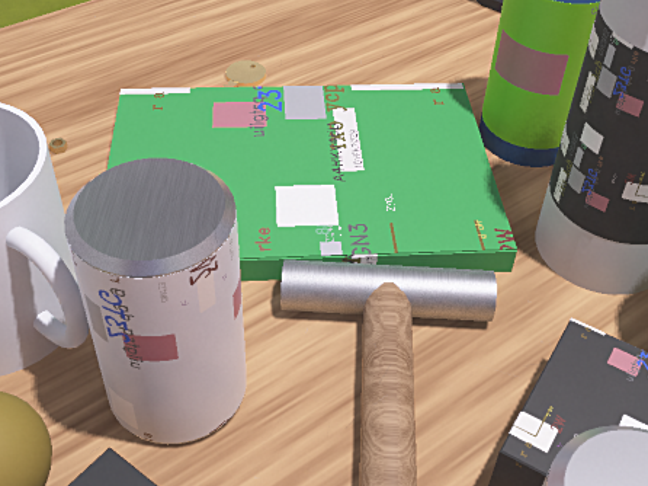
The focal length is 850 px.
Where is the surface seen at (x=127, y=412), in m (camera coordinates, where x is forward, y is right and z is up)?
(0.381, -0.088, -0.075)

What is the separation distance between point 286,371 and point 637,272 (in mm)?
195

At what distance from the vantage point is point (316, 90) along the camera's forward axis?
1.842 feet

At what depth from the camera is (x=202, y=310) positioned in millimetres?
334

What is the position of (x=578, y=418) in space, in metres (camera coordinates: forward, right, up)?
(0.366, 0.110, -0.075)

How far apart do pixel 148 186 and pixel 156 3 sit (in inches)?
14.78

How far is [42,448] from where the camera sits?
0.35m

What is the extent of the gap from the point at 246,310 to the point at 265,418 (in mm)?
67

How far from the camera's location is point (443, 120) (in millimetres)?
543

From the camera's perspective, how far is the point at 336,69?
24.04 inches

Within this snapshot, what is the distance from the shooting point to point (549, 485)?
24.1 centimetres

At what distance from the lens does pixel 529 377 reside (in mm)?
426

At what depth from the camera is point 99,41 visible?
0.63m

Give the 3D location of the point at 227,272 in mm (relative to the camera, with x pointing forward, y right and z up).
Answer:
(336, -38, -12)

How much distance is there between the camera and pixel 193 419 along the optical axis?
0.38 meters
